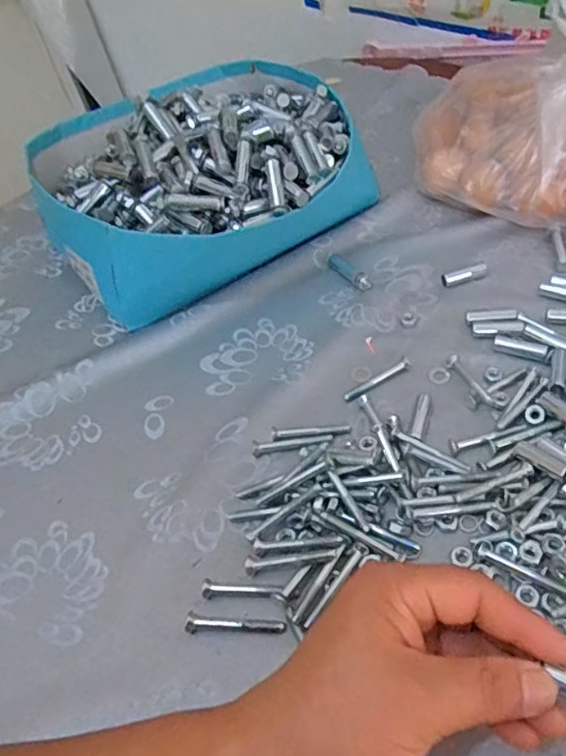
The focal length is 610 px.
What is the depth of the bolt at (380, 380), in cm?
45.3
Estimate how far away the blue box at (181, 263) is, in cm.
56.6
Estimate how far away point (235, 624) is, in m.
0.338
